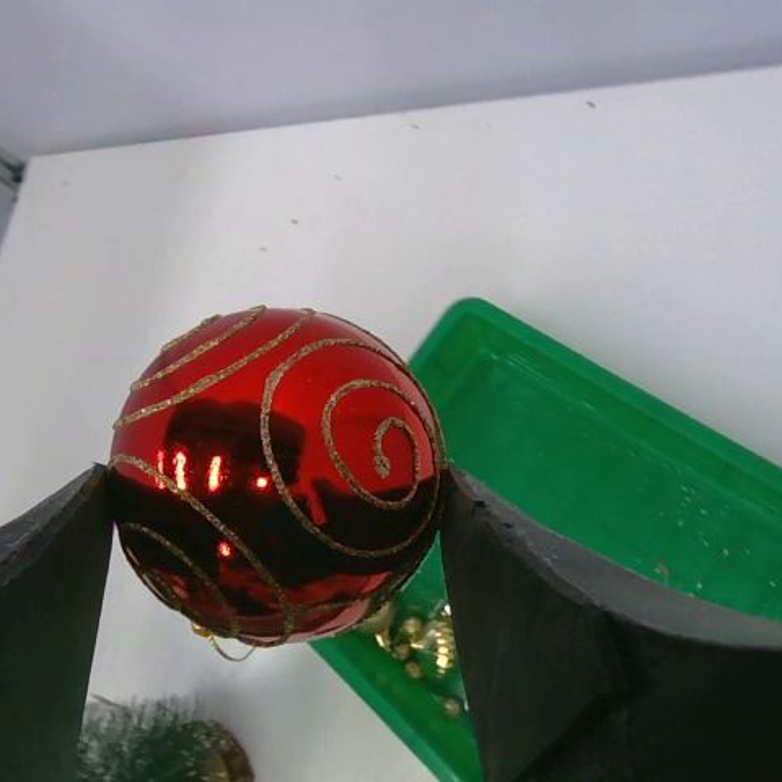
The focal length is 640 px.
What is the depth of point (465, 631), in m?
0.124
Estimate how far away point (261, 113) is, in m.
0.622
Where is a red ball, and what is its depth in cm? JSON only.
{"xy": [277, 456], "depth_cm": 11.7}
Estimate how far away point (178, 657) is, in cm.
51.4
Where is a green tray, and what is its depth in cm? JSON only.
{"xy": [585, 452], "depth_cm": 42.1}
